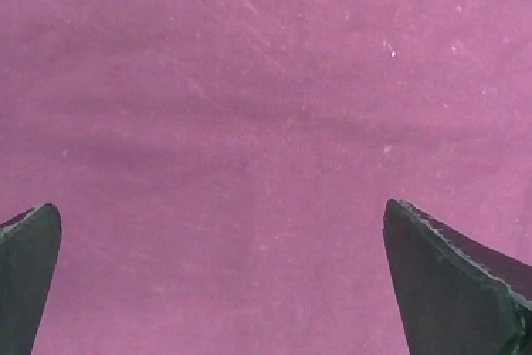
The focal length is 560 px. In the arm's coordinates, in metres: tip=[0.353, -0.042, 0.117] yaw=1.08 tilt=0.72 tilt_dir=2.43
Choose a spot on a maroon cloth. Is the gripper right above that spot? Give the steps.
Maroon cloth: pixel (213, 13)
Going straight down, the gripper lands at: (189, 139)
Error right in the picture ≈ 0.011 m
Error up in the picture ≈ 0.055 m
Picture right, in the arm's axes = (cos(yaw), sin(yaw)) = (cos(1.08), sin(1.08)) = (0.471, 0.882)
Picture up, in the arm's axes = (-sin(yaw), cos(yaw)) = (-0.882, 0.471)
Move = error right * picture right + error up * picture up = 0.011 * (0.471, 0.882) + 0.055 * (-0.882, 0.471) = (-0.043, 0.036) m
New position = tip + move = (0.353, -0.042) + (-0.043, 0.036) = (0.310, -0.006) m
Distance to move = sqrt((-0.043)^2 + 0.036^2) = 0.056 m
Lined up (within 0.02 m)? 0.056 >= 0.02, so no
